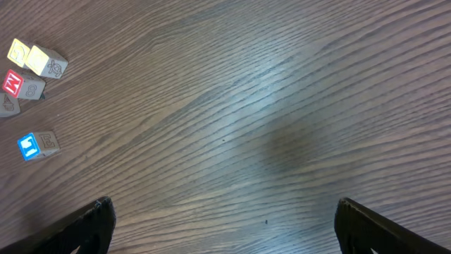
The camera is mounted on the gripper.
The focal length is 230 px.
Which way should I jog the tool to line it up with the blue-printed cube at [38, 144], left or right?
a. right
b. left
b
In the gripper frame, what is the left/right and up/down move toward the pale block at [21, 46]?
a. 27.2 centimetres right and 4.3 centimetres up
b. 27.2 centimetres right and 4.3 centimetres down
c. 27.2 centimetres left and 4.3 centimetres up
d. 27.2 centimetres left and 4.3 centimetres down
c
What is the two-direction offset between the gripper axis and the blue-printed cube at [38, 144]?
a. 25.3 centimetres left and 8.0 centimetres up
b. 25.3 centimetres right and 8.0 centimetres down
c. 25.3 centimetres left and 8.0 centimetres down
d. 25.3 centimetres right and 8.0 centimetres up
c
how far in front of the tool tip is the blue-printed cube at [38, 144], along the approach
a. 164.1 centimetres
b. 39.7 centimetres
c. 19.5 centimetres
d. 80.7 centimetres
c
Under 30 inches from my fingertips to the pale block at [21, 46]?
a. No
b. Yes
b
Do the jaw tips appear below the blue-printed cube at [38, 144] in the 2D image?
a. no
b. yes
b
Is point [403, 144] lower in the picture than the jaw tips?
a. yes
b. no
b
